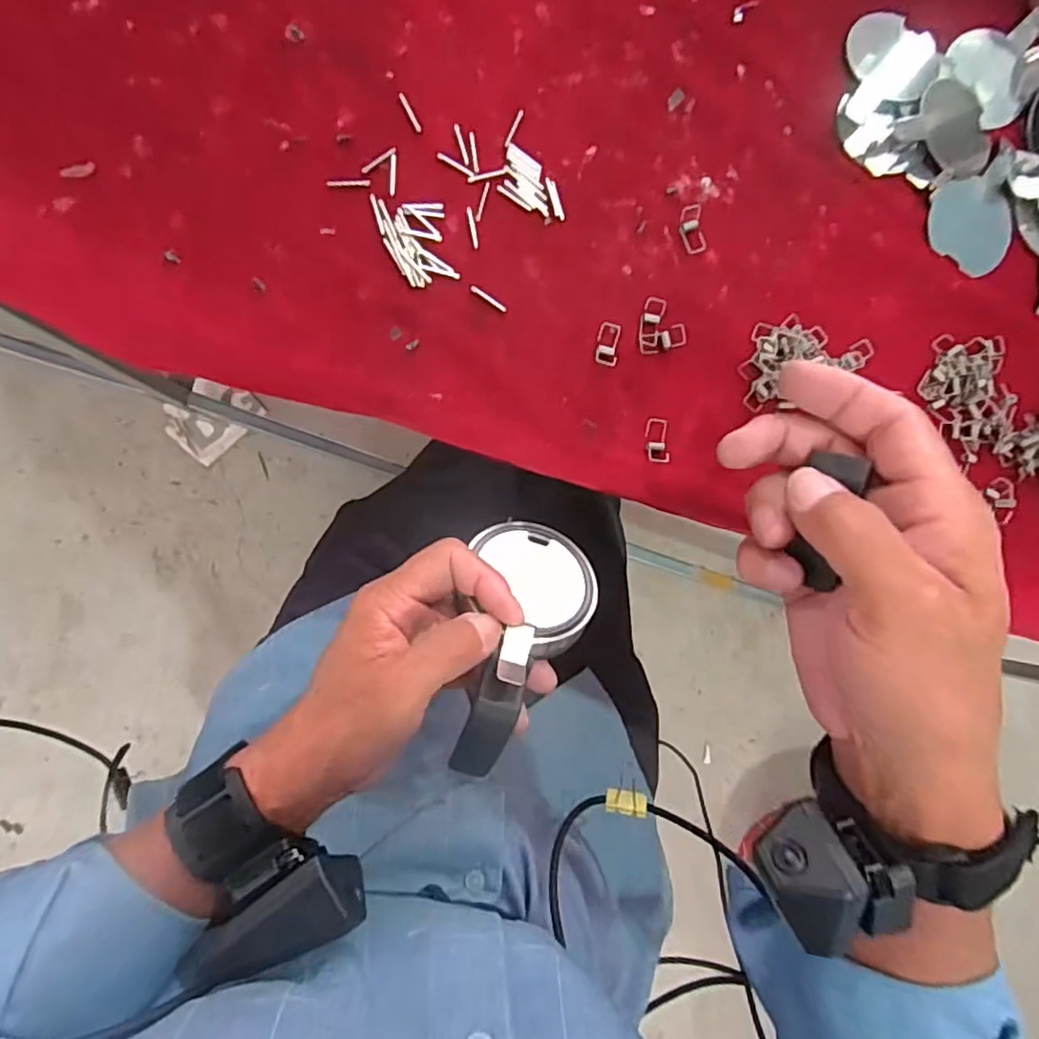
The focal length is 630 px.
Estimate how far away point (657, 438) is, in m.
0.326
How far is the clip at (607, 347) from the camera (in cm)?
32.5
